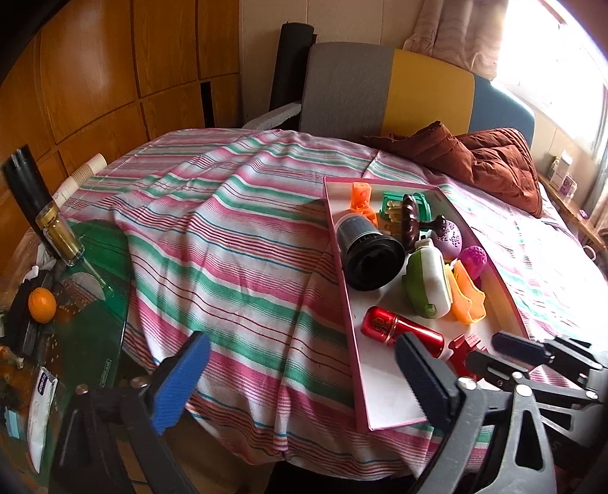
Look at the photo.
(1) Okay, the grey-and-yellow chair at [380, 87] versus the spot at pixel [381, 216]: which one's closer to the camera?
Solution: The spot at pixel [381, 216]
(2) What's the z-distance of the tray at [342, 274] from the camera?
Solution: About 7.5 in
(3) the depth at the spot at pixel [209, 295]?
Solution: About 8.3 in
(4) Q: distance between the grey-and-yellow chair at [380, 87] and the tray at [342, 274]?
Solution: About 37.8 in
